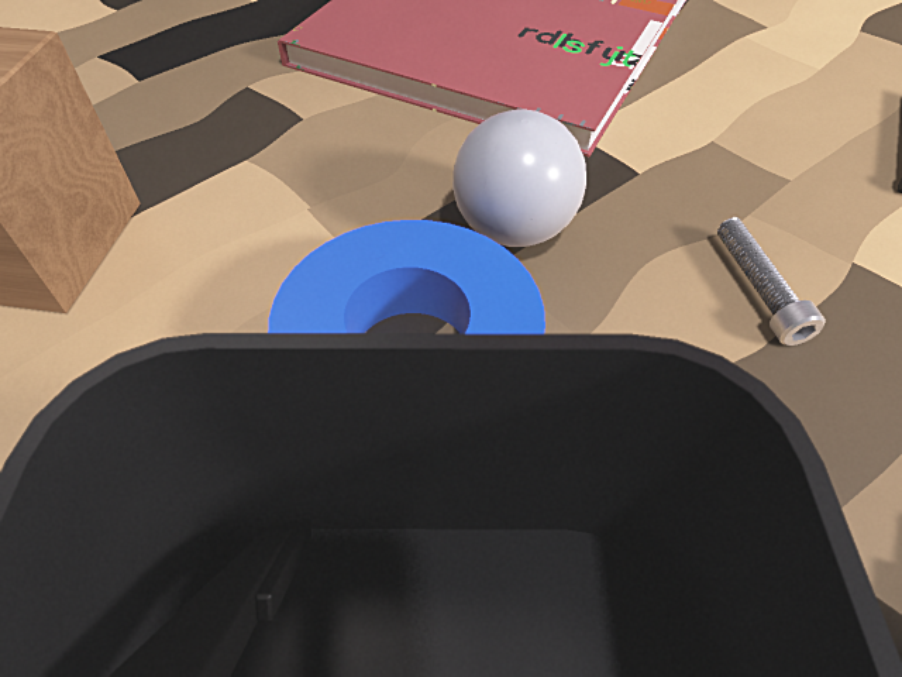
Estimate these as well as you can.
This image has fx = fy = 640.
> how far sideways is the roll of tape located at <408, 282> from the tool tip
2.7cm to the left
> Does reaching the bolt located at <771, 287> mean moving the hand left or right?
right
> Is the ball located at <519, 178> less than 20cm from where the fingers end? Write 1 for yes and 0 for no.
1
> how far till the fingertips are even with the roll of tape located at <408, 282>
6.2cm
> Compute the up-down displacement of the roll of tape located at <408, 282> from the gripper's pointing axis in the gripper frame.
4.1cm up
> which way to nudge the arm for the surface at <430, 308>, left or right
left
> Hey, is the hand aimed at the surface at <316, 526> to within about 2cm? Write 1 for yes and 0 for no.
0
